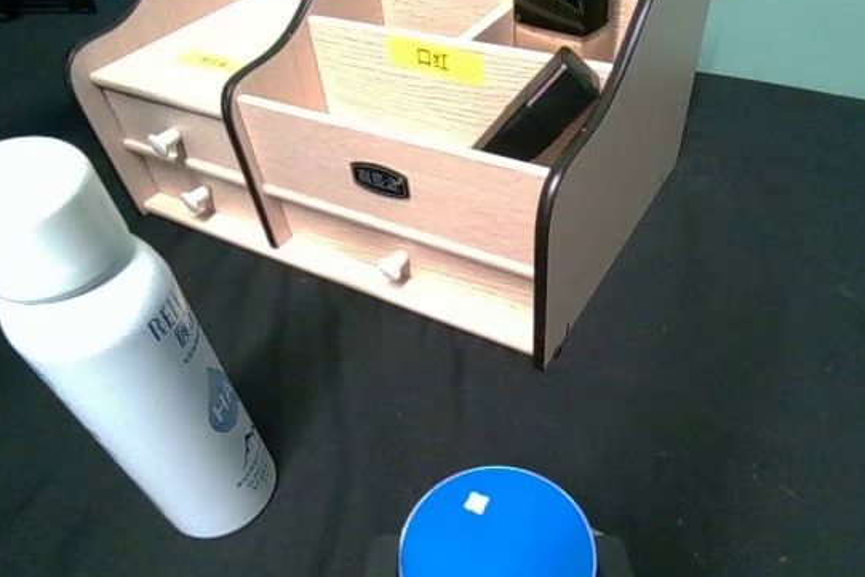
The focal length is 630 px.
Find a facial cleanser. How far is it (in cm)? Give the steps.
Location: (136, 362)
Opposite edges: (47, 383), (178, 284)
Size in the image = √((178 - 47)² + (383 - 284)²) = 164 px
Real size ≈ 4.3 cm
Distance = focal length × real size / size in the image = 630 × 4.3 / 164 = 16.5 cm
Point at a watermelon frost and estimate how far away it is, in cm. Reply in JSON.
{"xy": [496, 561], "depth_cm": 14.3}
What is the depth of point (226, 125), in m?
0.29
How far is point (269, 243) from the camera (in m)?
0.35
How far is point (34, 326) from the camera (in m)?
0.16
